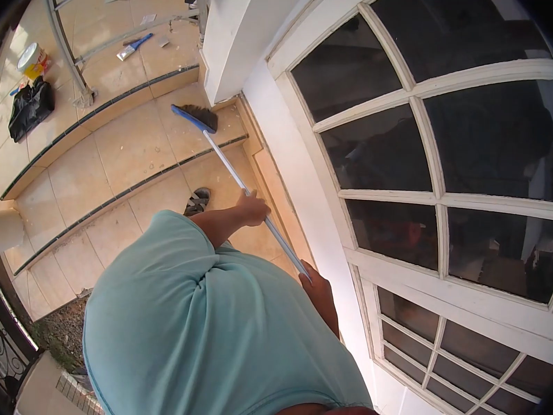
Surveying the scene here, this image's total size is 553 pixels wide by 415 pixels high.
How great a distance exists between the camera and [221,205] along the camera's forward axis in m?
1.25

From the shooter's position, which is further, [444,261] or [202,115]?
[202,115]

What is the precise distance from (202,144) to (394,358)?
1.47m

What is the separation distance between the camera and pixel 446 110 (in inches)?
13.36

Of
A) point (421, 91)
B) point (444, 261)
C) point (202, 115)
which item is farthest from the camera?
point (202, 115)

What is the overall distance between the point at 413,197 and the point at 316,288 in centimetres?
30.8

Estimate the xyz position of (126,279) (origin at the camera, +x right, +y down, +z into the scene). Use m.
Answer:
(-0.112, 0.053, 0.124)

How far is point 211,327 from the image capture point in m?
0.14

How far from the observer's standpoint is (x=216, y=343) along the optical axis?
0.418ft

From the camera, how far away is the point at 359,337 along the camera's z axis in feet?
3.25

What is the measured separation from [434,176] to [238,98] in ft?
3.17

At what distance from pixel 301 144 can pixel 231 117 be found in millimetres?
567

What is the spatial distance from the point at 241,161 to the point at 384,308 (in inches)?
84.45

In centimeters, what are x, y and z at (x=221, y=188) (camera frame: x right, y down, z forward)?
(-33.4, -11.6, 127.1)

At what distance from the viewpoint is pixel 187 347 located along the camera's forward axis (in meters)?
0.11

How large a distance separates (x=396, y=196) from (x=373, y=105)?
212 mm

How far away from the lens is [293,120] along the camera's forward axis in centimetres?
64.0

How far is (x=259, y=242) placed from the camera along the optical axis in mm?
1430

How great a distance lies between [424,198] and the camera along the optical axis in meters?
0.36

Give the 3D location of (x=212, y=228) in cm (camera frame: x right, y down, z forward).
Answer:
(-12.5, 4.2, 40.7)

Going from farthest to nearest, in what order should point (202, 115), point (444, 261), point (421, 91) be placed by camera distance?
point (202, 115)
point (444, 261)
point (421, 91)
